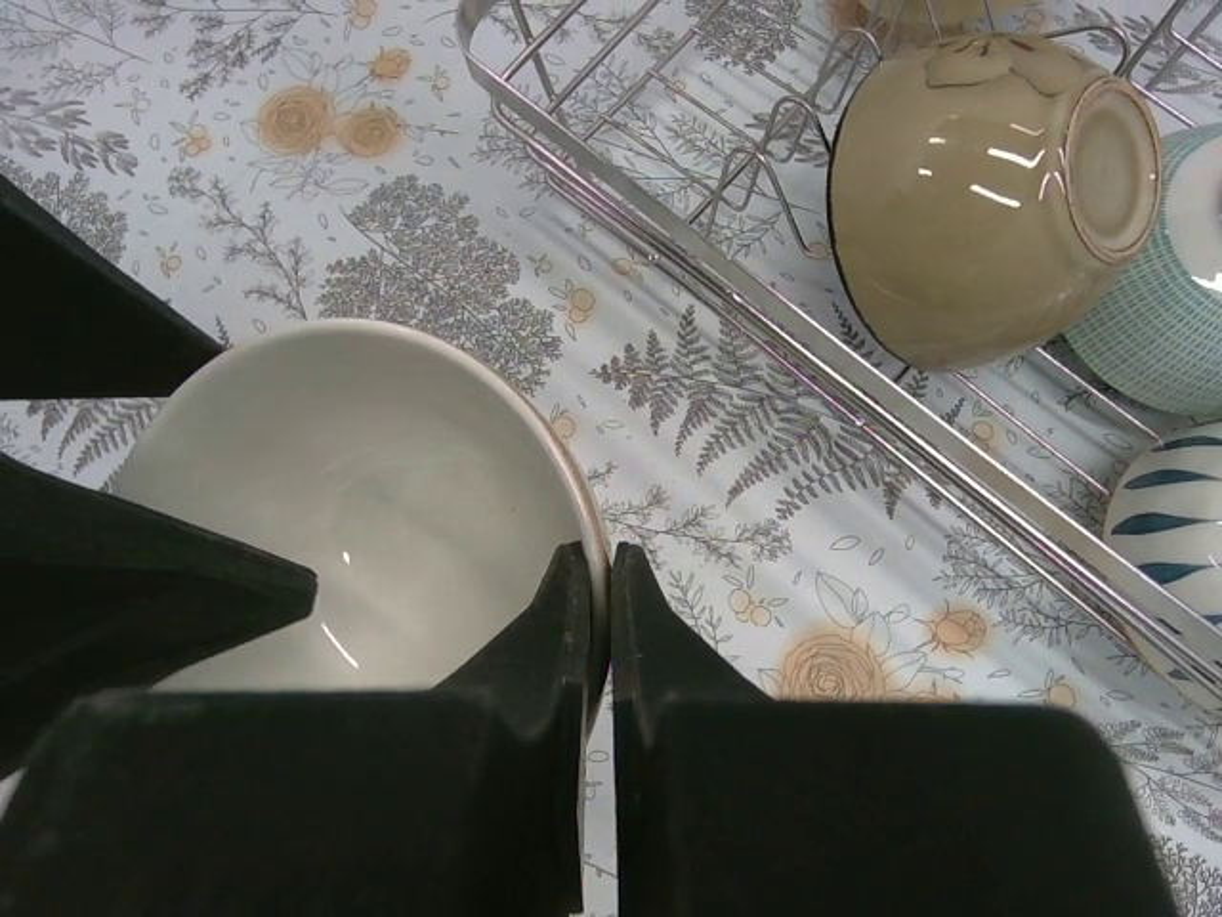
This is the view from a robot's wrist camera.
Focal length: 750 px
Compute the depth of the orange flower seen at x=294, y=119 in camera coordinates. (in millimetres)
It's about 374 millimetres away.
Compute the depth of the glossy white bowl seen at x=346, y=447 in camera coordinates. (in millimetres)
It's about 181 millimetres away.
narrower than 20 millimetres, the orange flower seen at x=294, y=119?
No.
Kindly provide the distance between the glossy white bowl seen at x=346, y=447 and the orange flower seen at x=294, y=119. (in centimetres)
Best guess: 27.4 centimetres.
